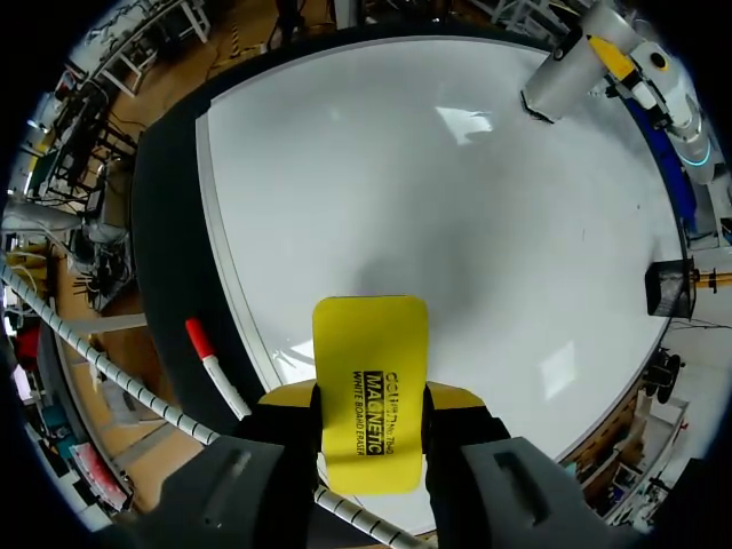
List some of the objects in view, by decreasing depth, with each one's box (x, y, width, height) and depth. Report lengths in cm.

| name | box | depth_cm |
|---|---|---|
| white board | [198, 37, 483, 422] | 18.1 |
| red and white marker | [185, 318, 67, 102] | 16.9 |

